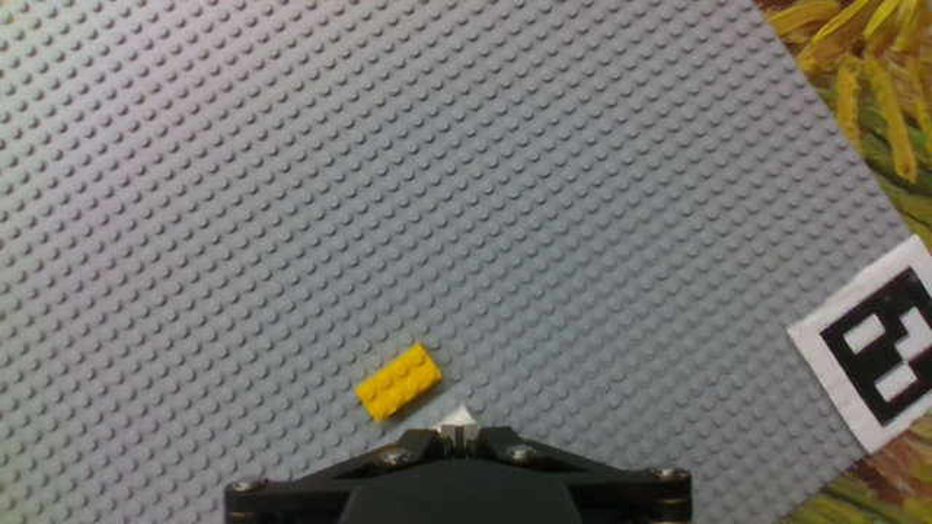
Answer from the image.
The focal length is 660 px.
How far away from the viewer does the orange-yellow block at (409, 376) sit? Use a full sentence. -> The camera is separated from the orange-yellow block at (409, 376) by 26.6 centimetres.
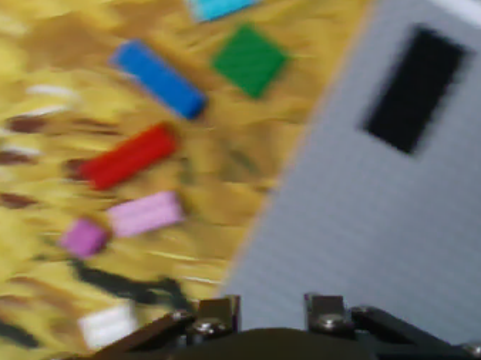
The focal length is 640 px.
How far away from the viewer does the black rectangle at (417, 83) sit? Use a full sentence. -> The camera is separated from the black rectangle at (417, 83) by 33.9 centimetres.
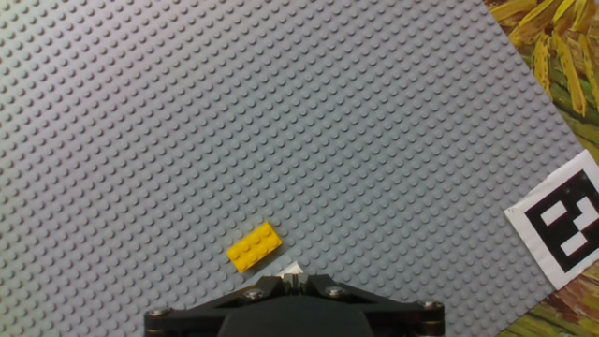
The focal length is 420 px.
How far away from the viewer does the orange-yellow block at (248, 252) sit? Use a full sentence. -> The camera is separated from the orange-yellow block at (248, 252) by 26.4 centimetres.
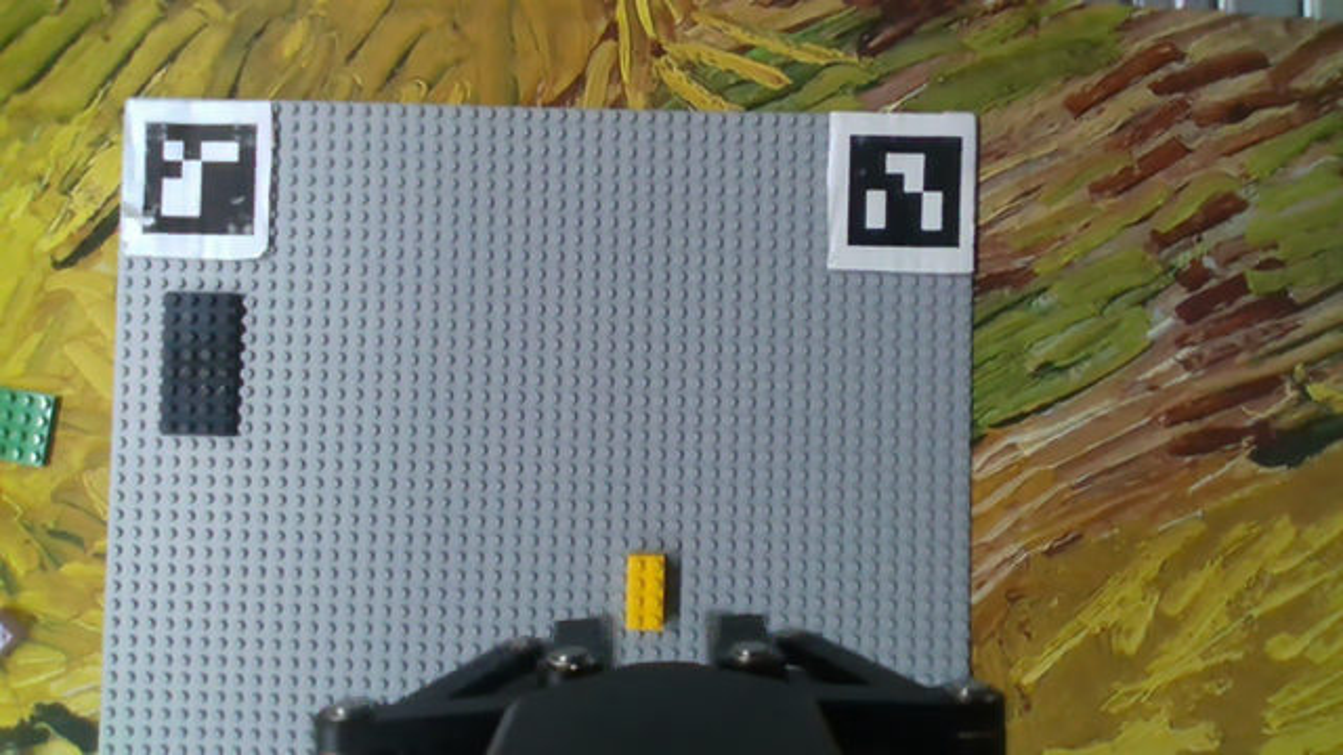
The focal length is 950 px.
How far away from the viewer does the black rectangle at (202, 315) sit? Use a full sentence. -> The camera is separated from the black rectangle at (202, 315) by 41.9 centimetres.
